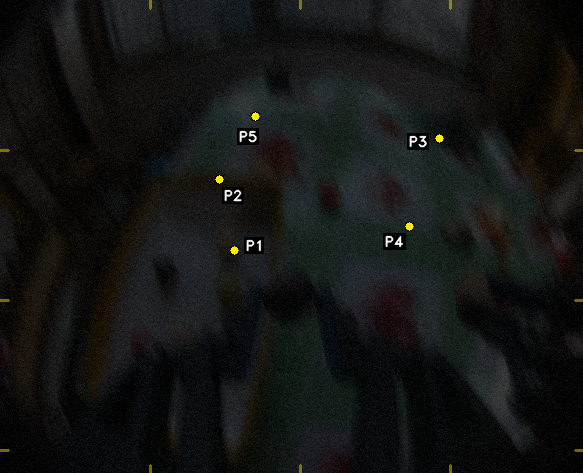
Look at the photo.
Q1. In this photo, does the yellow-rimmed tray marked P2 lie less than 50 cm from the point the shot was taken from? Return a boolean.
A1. True

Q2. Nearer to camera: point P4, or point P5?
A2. Point P4.

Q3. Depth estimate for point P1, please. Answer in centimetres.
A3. Around 25.2 cm.

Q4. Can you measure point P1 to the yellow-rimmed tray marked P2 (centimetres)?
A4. Around 9.1 cm.

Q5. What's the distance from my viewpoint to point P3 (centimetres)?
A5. Around 40.4 cm.

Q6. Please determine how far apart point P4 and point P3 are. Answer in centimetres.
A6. Around 31.1 cm.

